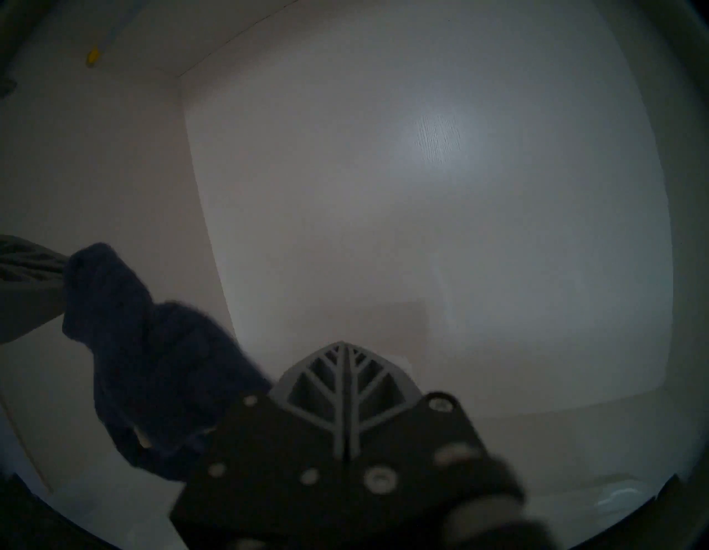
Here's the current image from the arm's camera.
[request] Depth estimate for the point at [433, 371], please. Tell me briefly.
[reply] 20.9 inches from the camera.
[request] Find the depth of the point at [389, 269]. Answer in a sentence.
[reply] It's about 20.8 inches away.
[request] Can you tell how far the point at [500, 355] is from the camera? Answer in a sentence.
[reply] I'd estimate 18.9 inches.
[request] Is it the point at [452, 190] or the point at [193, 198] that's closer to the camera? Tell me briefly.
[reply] The point at [452, 190], by the look of it.
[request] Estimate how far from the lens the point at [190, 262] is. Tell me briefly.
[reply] Somewhere near 24.1 inches.
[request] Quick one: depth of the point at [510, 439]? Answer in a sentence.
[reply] It's about 16.8 inches away.
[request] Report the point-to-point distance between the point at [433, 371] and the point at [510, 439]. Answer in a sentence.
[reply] They're about 7.3 inches apart.
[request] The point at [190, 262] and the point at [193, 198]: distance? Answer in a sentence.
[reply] My estimate is 6.6 inches.
